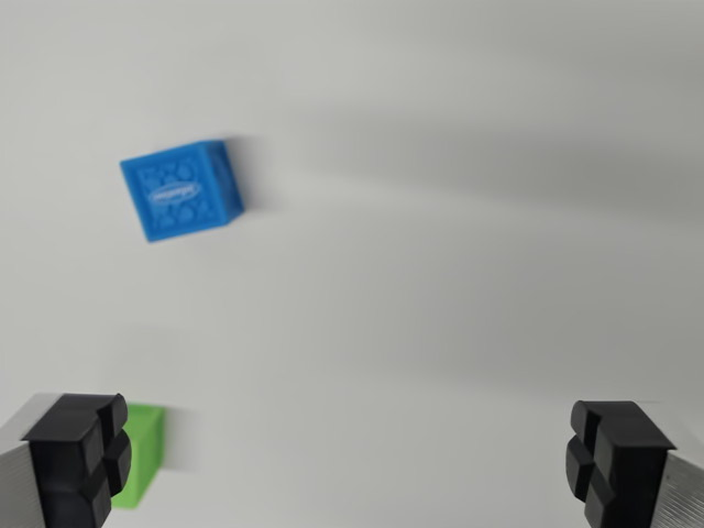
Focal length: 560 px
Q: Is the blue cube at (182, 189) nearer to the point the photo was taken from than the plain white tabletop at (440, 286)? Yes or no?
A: Yes.
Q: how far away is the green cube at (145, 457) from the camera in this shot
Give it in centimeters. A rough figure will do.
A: 41cm.
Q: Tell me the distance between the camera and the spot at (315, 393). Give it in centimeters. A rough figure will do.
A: 44cm.
